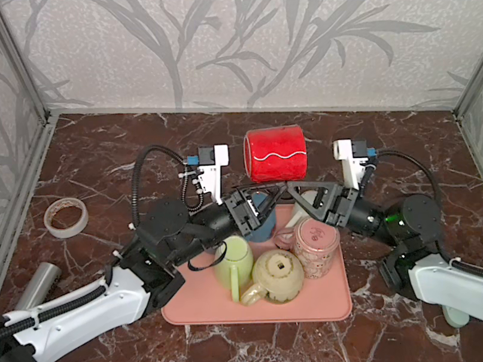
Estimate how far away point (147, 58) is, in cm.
115.0
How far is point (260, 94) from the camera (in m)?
1.251
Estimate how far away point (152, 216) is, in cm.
58.6
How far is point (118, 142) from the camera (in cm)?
118.1
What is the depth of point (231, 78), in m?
1.202
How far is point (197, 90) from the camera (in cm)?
123.2
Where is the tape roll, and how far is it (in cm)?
(75, 230), 98.4 cm
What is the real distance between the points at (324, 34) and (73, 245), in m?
0.782
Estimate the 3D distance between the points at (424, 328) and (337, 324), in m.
0.170
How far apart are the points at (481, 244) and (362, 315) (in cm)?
33.6
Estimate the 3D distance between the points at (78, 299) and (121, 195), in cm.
55.7
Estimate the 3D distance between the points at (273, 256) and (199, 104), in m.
0.558
